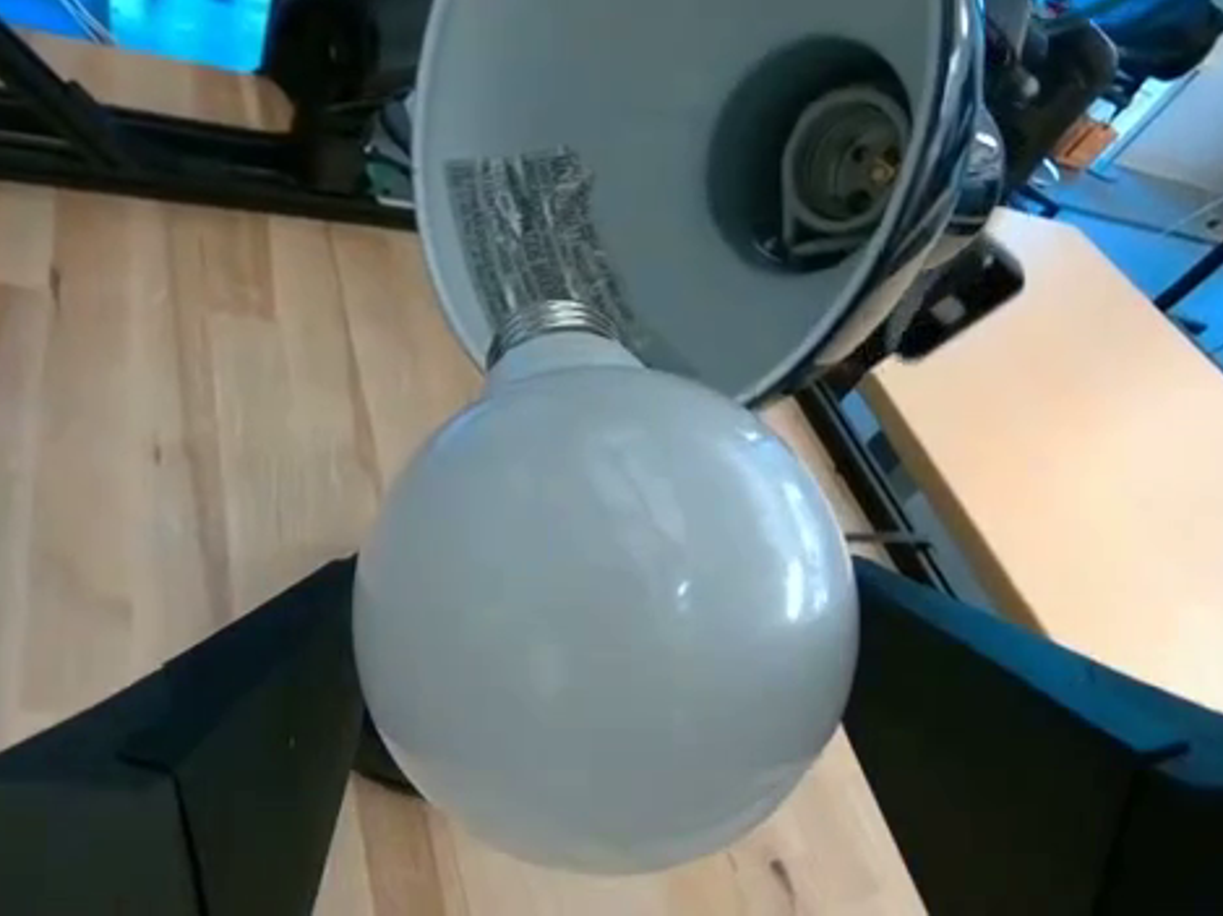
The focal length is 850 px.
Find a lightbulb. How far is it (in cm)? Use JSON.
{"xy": [606, 619], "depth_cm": 8.1}
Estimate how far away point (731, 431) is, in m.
0.091
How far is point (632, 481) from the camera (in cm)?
8.5
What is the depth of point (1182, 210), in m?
3.675
